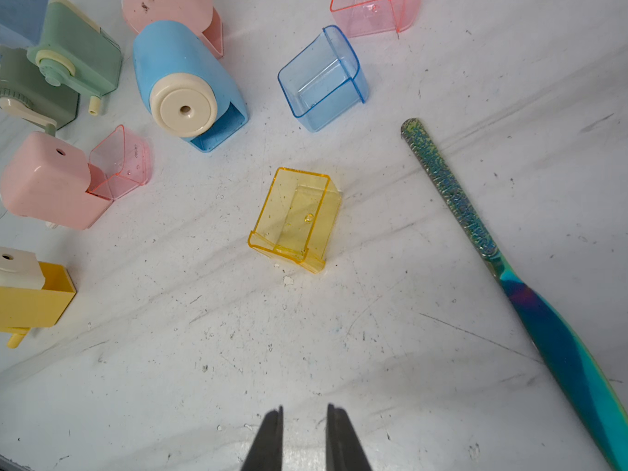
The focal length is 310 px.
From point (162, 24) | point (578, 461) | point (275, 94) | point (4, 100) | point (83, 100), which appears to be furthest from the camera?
point (83, 100)

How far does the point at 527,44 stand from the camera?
211mm

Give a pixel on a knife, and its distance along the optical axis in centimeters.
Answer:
(545, 308), 16.8 centimeters

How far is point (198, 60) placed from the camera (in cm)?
23.7

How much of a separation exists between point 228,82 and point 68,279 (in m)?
0.27

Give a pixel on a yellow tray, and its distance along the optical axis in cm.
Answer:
(296, 218), 24.5 cm

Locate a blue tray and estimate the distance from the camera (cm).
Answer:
[322,78], 26.7 cm

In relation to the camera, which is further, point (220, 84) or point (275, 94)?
point (275, 94)

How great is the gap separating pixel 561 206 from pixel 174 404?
300 mm

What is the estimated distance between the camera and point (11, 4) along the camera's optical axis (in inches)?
8.60

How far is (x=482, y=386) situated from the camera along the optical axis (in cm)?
17.3

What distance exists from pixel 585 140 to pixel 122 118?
43.6 centimetres

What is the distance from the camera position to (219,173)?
288 mm

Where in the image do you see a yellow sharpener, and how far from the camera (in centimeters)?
(5,298), 27.4 centimeters

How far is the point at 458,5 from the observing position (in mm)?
238

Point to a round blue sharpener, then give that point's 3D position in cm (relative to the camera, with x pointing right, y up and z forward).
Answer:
[171, 54], at (-10.3, 12.0, 22.5)

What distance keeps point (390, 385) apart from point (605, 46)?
8.99 inches

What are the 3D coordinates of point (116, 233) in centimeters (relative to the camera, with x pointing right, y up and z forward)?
(-21.1, 0.1, 32.3)

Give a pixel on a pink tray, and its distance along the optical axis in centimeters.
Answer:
[375, 2], 25.9 centimeters

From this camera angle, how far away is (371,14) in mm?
265

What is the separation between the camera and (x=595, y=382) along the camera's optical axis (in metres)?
0.15

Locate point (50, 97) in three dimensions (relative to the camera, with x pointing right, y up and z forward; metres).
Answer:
(-0.334, 0.162, 0.388)

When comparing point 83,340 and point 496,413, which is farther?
point 83,340
